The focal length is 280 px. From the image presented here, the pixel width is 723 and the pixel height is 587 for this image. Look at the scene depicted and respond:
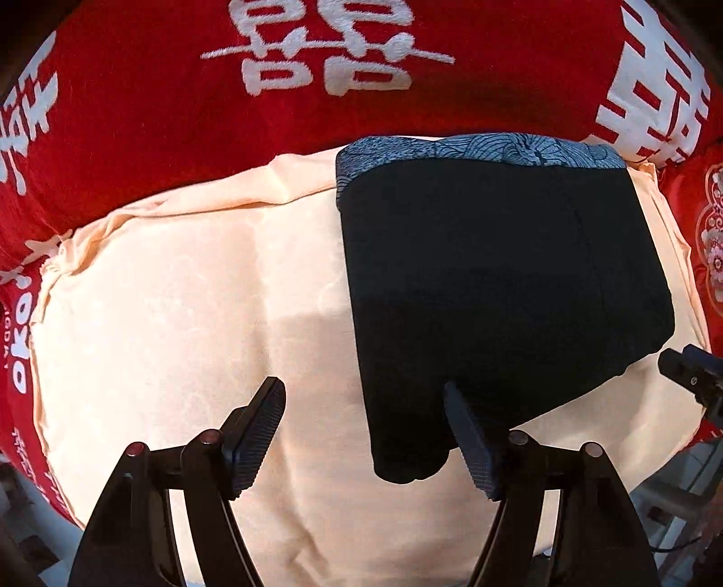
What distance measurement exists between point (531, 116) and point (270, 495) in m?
0.447

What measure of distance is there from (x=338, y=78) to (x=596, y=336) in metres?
0.254

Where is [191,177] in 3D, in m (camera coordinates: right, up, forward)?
(-0.183, 0.138, 0.236)

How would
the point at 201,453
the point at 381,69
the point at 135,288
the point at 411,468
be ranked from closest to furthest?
1. the point at 201,453
2. the point at 411,468
3. the point at 381,69
4. the point at 135,288

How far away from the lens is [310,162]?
24.5 cm

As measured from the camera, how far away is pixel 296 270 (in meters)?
0.230

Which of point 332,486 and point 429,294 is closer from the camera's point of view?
point 429,294

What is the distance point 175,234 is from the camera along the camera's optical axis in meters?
0.231

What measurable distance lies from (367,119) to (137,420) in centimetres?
37.5

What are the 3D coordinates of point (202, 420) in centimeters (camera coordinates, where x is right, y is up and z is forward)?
(-14.4, -10.3, 20.7)

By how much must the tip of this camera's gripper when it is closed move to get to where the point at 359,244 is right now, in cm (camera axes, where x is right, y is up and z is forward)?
(-0.1, 6.6, 0.9)

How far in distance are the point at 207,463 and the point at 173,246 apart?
245 mm

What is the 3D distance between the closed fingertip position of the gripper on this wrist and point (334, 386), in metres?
0.088

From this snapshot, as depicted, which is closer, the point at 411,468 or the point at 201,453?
the point at 201,453

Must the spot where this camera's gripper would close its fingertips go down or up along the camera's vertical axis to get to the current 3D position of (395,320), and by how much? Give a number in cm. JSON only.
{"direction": "up", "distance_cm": 2.8}

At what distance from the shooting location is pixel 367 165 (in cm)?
14.8

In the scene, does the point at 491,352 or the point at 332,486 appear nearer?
the point at 491,352

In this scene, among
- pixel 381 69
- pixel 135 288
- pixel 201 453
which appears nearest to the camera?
pixel 201 453

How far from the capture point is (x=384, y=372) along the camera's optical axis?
124mm

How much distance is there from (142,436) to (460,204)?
1.123ft

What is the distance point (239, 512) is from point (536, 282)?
0.300 m

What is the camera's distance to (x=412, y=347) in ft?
0.402

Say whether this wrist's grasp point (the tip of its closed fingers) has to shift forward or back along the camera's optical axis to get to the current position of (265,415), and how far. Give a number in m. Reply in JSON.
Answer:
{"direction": "back", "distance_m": 0.034}

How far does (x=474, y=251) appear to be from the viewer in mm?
130

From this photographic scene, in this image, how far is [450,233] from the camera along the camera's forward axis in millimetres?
132

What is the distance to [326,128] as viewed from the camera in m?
0.225

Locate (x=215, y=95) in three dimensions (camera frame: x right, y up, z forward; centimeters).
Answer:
(-12.4, 17.6, 16.0)
